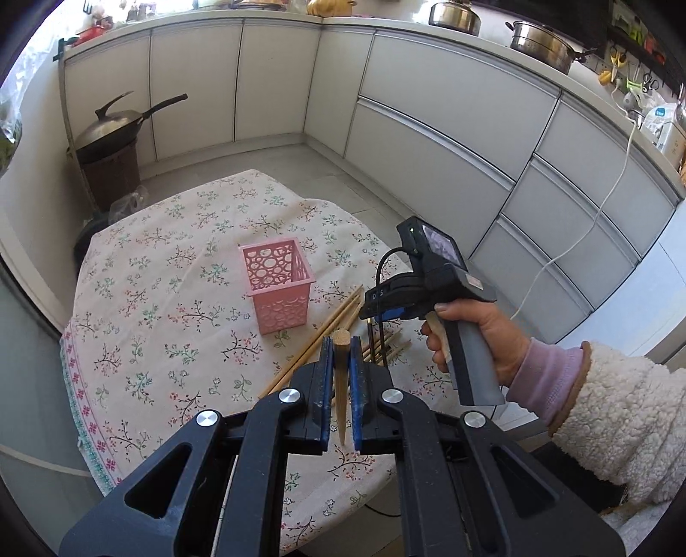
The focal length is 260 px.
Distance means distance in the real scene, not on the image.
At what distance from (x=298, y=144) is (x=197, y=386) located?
1.442 metres

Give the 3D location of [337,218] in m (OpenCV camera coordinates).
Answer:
(-0.012, -0.128, 0.541)

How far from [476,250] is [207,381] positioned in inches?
32.88

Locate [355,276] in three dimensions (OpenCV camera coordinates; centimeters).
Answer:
(2.0, -0.7, 44.5)

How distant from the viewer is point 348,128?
3.439 feet

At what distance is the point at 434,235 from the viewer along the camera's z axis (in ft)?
0.952

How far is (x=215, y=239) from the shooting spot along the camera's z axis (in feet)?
1.398

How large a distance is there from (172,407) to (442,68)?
1039 millimetres

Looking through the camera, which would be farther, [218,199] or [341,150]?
[341,150]

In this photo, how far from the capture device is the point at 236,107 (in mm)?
981

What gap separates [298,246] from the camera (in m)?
0.318

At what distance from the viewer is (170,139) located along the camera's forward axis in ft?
2.904

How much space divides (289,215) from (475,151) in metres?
0.590

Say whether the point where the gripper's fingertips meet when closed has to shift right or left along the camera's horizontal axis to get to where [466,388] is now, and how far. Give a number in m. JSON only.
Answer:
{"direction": "right", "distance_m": 0.108}

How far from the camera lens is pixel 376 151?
98.6 cm

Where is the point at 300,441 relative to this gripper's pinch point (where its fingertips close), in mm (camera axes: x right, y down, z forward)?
(-12, 12, -65)

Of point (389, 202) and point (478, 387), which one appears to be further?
point (389, 202)

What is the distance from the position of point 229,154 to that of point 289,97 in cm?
43.1

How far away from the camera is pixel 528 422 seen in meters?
0.396

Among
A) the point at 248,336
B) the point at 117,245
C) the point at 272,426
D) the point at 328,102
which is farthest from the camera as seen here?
the point at 328,102

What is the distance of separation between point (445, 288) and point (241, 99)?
1.265m

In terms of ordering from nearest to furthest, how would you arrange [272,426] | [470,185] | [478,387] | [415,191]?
[272,426] → [478,387] → [470,185] → [415,191]

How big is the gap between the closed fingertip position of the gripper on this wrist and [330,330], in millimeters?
238

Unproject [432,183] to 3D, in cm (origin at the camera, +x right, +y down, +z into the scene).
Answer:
(31.1, -33.8, 84.2)

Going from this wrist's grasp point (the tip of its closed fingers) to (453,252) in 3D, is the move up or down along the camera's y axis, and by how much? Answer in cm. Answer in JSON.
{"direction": "up", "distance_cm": 6.8}

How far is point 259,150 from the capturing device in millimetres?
1261

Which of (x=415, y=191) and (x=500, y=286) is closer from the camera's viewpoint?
(x=500, y=286)
